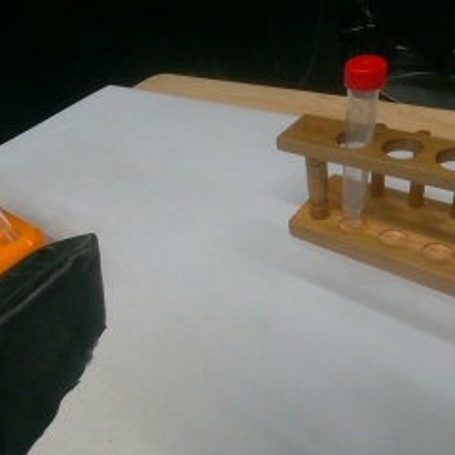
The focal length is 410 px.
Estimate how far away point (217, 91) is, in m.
0.601
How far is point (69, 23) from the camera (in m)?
1.179
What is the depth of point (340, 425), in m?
0.205
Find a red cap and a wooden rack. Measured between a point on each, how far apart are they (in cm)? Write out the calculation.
Red cap: at (366, 67), depth ≈ 20.5 cm
Wooden rack: at (444, 243), depth ≈ 26.4 cm
Difference in the image plane ≈ 11.1 cm
Depth difference = 26.4 - 20.5 = 5.9 cm
Distance = sqrt(difference in the image plane^2 + depth difference^2) = sqrt(11.1^2 + 5.9^2) = 12.6 cm
